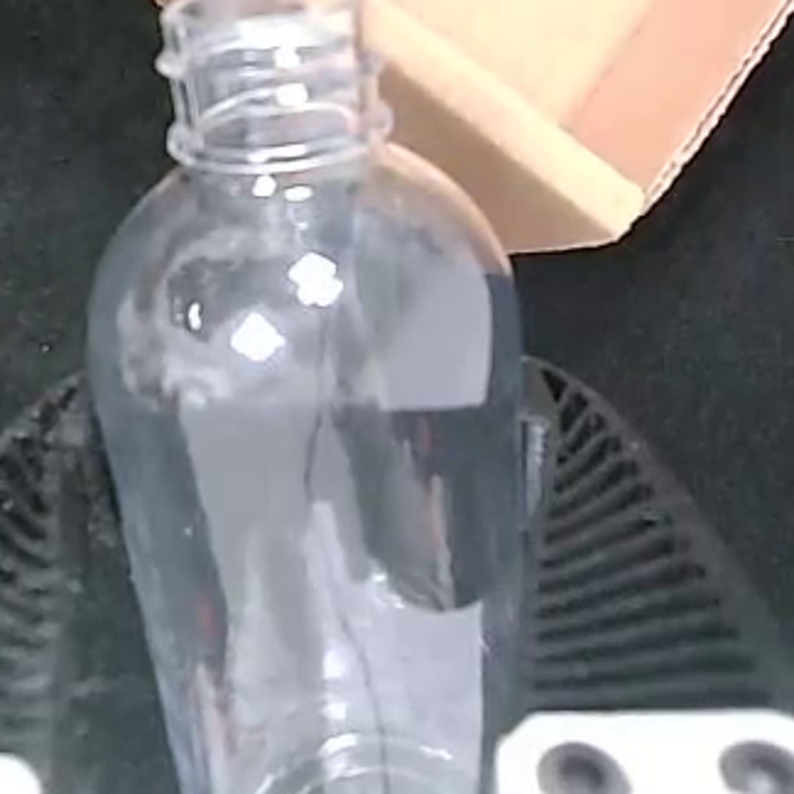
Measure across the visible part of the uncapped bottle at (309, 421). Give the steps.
Actual size: about 4.4 cm
Edges: (99, 421), (525, 421)
Size in the image = 525 - 99 = 426 px
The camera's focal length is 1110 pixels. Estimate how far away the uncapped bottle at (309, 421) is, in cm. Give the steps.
Distance = focal length * actual size / size in the image = 1110 * 4.4 / 426 = 11.5 cm
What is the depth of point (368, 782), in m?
0.110
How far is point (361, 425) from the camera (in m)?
0.105
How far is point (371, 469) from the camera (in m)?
0.106
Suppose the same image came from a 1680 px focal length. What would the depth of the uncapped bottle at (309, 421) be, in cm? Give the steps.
Distance = focal length * actual size / size in the image = 1680 * 4.4 / 426 = 17.4 cm
